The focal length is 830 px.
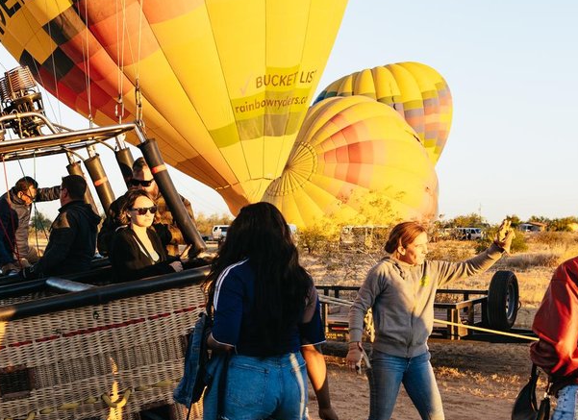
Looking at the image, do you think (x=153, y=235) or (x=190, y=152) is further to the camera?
(x=190, y=152)

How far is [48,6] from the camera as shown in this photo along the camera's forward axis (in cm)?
1230

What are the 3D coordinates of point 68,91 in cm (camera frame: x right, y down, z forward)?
(-362, -195, 1358)

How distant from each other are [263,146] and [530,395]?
35.8ft

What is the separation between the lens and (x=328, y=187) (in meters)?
21.1

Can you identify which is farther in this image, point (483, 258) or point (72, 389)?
point (483, 258)

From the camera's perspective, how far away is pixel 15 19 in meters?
13.0

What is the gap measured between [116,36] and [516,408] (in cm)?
1019

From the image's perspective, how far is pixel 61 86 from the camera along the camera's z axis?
1355 cm

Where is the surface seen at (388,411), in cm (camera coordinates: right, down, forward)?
(58, 119, 496)

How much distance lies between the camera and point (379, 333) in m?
5.00

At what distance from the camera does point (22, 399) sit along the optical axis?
13.0 feet

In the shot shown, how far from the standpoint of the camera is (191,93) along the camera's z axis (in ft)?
42.5

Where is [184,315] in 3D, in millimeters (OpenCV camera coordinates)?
(-573, 580, 4514)

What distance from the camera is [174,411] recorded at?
15.0ft

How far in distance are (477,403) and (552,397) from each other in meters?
4.87

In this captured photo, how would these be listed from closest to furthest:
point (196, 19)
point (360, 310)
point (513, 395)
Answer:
1. point (360, 310)
2. point (513, 395)
3. point (196, 19)

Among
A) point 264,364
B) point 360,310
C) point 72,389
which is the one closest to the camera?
point 264,364

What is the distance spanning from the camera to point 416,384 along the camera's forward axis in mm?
5008

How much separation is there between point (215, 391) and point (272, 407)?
0.24 metres

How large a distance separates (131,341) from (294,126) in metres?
10.2

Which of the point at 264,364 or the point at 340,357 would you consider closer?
the point at 264,364

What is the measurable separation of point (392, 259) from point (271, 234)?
69.3 inches
